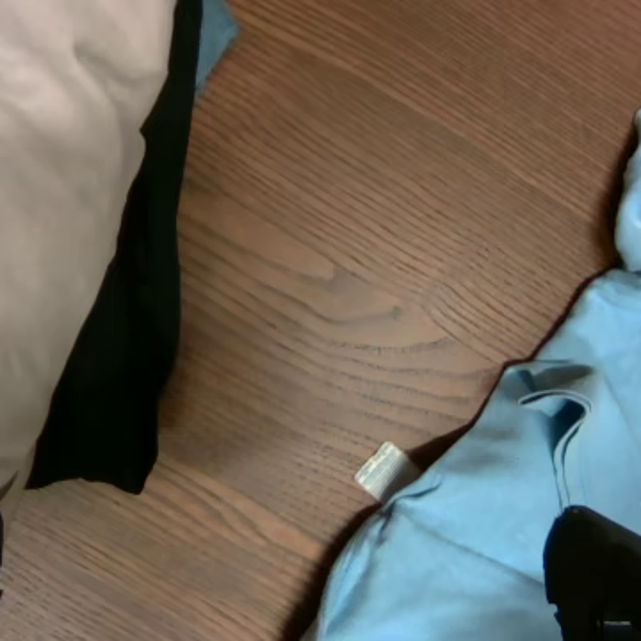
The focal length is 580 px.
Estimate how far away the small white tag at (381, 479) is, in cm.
29.0
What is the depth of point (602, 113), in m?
0.300
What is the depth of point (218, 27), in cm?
23.5
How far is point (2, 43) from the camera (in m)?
0.147
